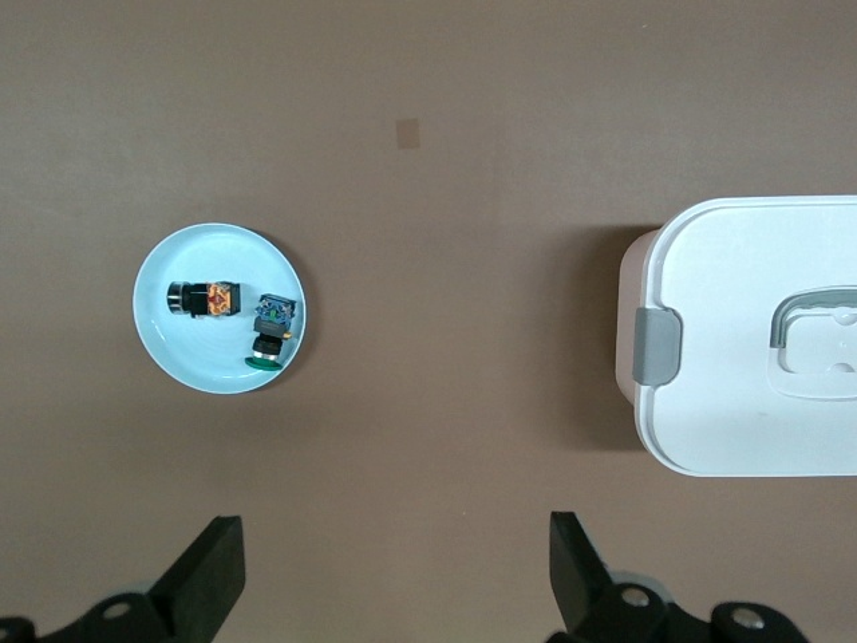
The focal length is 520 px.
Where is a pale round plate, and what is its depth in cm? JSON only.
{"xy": [201, 351], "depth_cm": 57.9}
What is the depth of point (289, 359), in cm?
56.1
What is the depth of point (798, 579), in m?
0.629
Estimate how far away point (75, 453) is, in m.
0.600
